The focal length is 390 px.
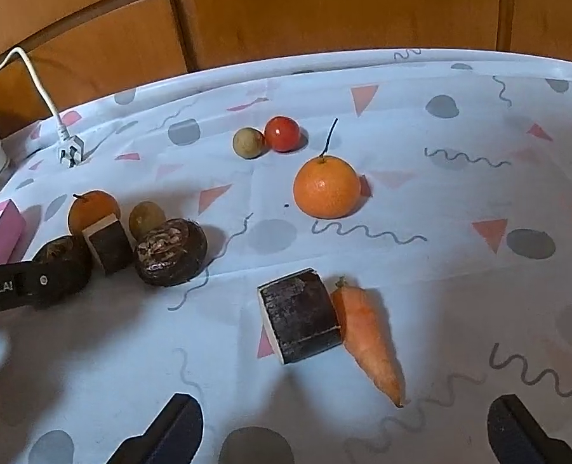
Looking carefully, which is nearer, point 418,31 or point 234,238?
point 234,238

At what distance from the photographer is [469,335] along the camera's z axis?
0.526 ft

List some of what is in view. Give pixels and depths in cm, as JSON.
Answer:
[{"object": "small stemmed orange", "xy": [327, 186], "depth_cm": 22.9}, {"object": "dark cane chunk", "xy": [302, 316], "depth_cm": 15.1}, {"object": "carrot", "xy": [369, 341], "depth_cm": 15.5}, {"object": "tan ball", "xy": [249, 142], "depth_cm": 30.7}, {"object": "red tomato", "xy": [283, 134], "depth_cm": 30.7}]

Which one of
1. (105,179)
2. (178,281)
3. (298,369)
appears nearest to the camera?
(298,369)

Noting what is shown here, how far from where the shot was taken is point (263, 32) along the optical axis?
426 mm

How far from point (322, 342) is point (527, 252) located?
13.3 centimetres

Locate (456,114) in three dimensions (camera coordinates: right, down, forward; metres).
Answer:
(0.149, -0.111, 0.319)

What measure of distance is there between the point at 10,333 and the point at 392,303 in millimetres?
243

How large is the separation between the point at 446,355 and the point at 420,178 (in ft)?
0.472

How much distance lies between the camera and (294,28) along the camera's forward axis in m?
0.423

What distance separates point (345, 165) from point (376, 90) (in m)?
0.132

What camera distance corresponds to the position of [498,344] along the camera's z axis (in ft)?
0.503

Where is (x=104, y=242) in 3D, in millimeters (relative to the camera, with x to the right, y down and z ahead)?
(-110, 3, 219)

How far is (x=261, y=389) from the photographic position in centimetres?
15.8

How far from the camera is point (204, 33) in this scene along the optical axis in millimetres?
427

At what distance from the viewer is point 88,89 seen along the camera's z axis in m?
0.463

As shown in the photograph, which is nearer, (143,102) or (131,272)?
(131,272)

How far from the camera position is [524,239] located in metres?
0.201
